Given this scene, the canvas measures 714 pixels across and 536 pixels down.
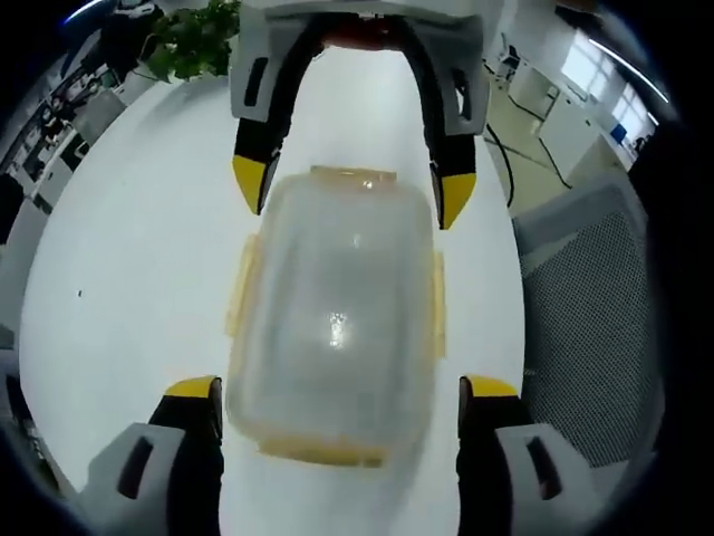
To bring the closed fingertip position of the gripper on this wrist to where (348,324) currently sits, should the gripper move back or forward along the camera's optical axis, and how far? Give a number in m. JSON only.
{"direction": "forward", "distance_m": 0.065}

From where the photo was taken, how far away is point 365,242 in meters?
0.22

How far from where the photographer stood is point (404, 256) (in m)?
0.21

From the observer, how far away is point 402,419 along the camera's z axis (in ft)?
0.52

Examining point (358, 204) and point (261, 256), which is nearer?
point (261, 256)

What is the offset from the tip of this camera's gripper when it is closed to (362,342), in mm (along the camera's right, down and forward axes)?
(11, 8, 60)

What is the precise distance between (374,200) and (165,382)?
0.28 metres

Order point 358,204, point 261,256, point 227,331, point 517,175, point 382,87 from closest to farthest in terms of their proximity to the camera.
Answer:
1. point 227,331
2. point 261,256
3. point 358,204
4. point 382,87
5. point 517,175

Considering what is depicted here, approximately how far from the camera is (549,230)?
0.20 metres

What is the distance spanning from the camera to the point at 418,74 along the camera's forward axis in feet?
0.27

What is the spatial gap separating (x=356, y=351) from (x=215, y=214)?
0.20 meters

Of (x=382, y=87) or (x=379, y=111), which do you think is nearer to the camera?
(x=379, y=111)

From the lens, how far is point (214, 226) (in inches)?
8.70

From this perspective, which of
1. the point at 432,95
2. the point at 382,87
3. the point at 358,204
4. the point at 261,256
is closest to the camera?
the point at 432,95

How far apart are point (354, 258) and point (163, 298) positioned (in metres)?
0.20

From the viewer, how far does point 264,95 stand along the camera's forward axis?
82 millimetres

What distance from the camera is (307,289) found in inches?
7.84

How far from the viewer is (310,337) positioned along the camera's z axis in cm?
18.4

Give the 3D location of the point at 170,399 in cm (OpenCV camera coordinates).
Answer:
(-7.2, 5.2, 6.3)

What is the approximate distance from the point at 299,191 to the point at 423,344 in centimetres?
19.4

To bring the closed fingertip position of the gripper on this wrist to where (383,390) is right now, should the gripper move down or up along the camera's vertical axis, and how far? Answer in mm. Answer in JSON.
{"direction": "down", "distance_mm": 45}

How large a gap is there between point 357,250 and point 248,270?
0.10m

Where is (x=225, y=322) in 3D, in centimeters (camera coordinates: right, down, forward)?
(-11.0, 4.6, 18.4)

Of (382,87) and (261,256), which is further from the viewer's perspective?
(382,87)

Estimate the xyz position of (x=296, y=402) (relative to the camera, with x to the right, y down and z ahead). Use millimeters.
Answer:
(-44, 105, 163)

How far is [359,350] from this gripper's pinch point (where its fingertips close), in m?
0.06

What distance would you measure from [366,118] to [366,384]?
340 mm
